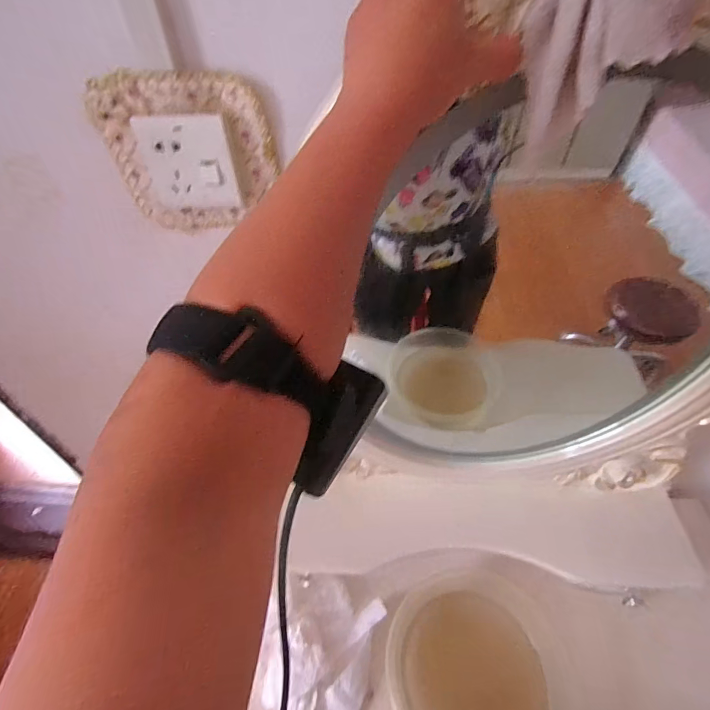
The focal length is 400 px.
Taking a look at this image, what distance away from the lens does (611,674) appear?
22.92 inches

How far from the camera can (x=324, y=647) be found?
632mm

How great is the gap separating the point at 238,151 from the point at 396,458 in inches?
19.93

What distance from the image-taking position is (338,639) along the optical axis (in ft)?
2.109

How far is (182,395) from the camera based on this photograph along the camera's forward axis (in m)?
0.136

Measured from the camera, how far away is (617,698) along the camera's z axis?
22.36 inches

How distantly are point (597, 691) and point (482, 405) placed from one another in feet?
1.571

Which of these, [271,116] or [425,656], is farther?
[425,656]

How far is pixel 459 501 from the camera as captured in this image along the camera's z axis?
2.585 feet

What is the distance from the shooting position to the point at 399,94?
19.6 cm

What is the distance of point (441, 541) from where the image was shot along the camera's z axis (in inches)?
30.79

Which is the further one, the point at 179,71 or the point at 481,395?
the point at 481,395

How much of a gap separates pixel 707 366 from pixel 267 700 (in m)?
0.735

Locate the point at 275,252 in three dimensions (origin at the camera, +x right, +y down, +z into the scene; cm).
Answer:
(-3.1, -4.1, 15.8)

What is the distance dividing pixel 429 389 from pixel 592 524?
0.394m

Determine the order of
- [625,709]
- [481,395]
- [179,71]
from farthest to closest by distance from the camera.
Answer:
1. [481,395]
2. [625,709]
3. [179,71]

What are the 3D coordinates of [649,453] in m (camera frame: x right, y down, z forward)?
(0.442, 0.148, 0.601)

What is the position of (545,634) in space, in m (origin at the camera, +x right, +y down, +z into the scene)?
(0.298, 0.437, 0.625)

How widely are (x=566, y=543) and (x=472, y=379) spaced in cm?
35.9

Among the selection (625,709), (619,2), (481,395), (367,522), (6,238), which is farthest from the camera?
(481,395)

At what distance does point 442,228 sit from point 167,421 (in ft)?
2.577

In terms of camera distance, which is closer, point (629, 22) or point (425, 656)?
point (629, 22)

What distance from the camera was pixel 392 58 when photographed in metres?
0.196
